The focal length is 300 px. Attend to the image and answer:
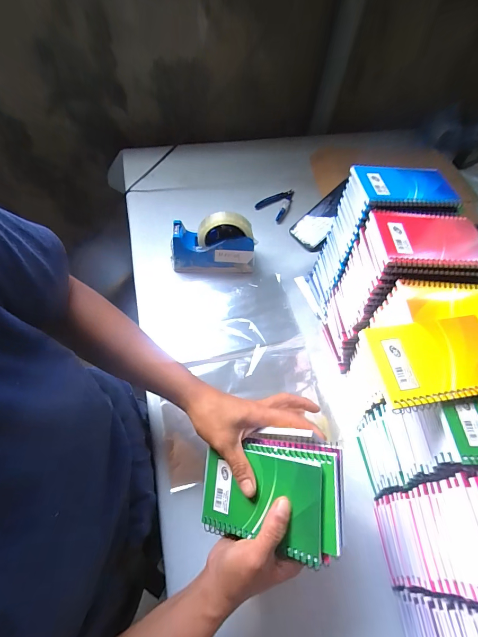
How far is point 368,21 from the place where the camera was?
2.557 feet

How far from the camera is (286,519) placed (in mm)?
274

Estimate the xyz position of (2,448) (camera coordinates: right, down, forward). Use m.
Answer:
(-0.144, 0.079, 0.183)

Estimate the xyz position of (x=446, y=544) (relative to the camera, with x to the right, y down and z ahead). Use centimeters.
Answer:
(20.5, 22.2, 29.5)

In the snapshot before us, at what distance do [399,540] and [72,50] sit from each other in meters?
1.09

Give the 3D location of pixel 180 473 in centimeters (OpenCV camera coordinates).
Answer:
(-8.1, 21.5, 41.7)

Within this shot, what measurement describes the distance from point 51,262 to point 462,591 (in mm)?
499

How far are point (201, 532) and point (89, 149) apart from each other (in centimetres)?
96.7

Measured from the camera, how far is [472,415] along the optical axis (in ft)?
0.91

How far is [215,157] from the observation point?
808mm

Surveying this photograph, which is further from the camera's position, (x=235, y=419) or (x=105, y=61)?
(x=105, y=61)

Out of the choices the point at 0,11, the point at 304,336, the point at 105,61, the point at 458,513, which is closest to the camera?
the point at 458,513

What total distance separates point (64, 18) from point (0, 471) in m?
0.88

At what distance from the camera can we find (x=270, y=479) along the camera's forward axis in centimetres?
30.1

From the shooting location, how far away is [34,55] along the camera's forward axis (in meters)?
0.68

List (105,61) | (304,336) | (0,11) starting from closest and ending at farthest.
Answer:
(304,336)
(0,11)
(105,61)

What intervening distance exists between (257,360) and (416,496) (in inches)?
10.90

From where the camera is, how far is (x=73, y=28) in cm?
65.2

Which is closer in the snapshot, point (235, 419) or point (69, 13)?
point (235, 419)

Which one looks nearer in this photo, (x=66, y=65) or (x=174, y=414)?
(x=174, y=414)

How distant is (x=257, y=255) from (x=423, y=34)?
0.82 m

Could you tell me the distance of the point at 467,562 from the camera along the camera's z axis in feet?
0.89

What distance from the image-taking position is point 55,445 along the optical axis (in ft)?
0.71
